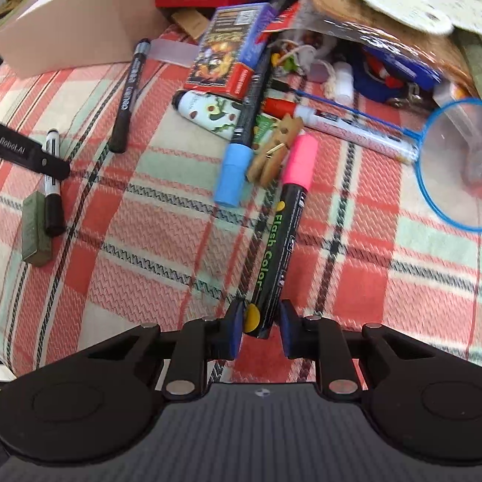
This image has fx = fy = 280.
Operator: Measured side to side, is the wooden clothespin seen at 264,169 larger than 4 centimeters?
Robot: no
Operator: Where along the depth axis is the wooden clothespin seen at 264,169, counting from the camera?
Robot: 183 millimeters, roughly.
